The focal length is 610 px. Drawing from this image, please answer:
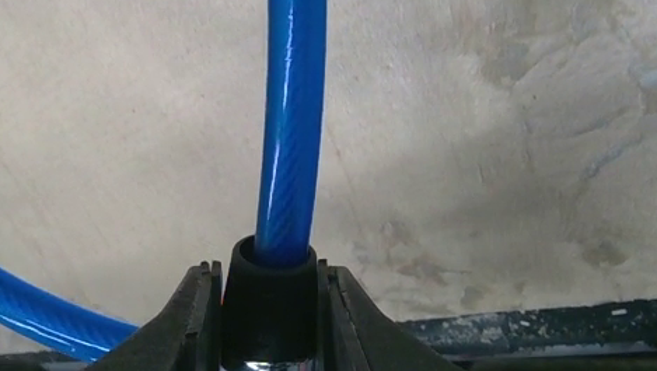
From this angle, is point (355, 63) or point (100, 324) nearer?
point (100, 324)

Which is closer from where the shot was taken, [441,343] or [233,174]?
[233,174]

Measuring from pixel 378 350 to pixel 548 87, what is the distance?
122 mm

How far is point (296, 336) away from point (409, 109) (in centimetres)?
10.0

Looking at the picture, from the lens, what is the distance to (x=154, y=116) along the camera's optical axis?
10.00 inches

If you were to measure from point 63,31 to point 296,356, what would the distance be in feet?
0.588

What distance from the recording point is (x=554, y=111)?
18.8 centimetres

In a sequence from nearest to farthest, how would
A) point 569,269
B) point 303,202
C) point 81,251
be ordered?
point 303,202, point 569,269, point 81,251

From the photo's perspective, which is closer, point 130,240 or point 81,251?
point 130,240

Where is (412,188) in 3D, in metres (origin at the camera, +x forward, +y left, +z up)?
(0.228, -0.030, -0.001)

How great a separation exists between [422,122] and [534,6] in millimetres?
54

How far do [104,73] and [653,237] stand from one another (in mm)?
214

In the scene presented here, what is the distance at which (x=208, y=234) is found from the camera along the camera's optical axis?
0.296 meters

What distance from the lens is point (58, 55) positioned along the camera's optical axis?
252mm

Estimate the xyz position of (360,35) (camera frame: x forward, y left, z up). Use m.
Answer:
(0.194, -0.010, 0.048)

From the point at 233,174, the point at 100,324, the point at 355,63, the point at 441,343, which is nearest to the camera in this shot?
the point at 100,324

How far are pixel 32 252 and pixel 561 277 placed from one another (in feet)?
1.035

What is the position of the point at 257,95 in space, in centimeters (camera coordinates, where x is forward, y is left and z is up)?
(22.6, 2.7, 3.4)

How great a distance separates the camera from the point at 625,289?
224 millimetres

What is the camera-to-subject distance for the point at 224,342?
0.433ft

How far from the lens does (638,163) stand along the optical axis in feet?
0.621

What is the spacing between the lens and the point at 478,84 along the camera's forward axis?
191 millimetres

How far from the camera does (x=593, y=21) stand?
0.166 meters
